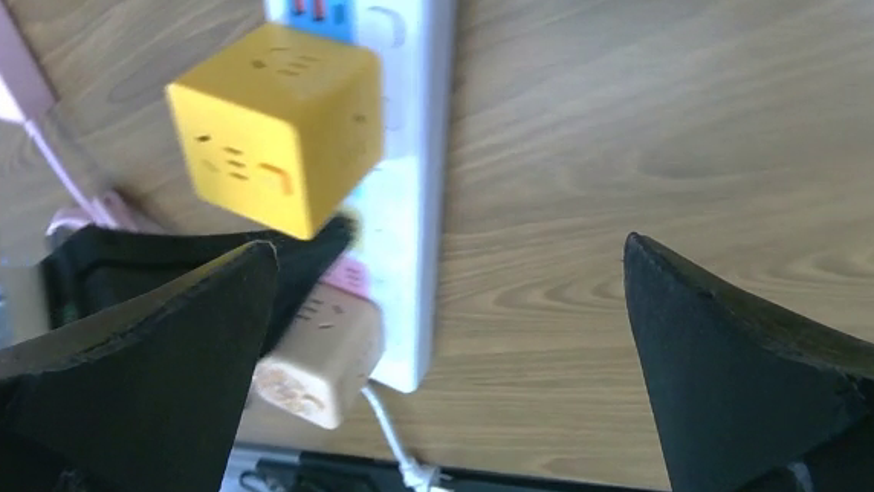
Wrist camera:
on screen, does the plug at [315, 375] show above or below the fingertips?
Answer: Below.
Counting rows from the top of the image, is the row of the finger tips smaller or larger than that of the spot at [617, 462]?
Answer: Smaller.
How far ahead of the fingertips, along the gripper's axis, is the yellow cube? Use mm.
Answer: Approx. 66 mm.
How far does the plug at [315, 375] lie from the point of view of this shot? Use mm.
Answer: Approx. 314 mm.
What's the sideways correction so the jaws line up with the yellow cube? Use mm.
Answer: Left by 60 mm.
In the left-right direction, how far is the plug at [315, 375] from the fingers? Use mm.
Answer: Left by 74 mm.
